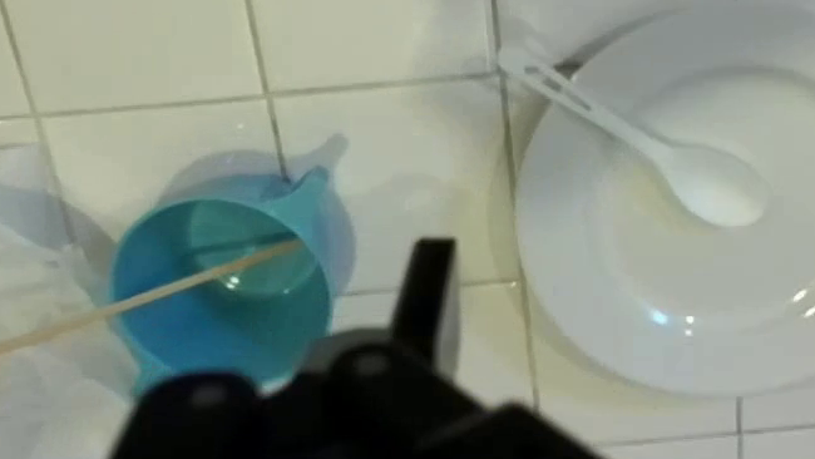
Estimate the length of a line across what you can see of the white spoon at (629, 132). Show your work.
Actual span ≈ 14.9 cm
Edge pixels: (500, 52), (762, 215)
Span in the image = √((762 − 500)² + (215 − 52)²) = 309 px
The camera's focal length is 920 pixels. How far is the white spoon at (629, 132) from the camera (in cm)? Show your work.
Distance = focal length × actual span / span in the image = 920 × 14.9 / 309 = 44.4 cm
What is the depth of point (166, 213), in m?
0.428
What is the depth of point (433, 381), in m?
0.112
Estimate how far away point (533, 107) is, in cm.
44.0
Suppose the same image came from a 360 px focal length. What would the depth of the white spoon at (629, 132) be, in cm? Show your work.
Distance = focal length × actual span / span in the image = 360 × 14.9 / 309 = 17.4 cm
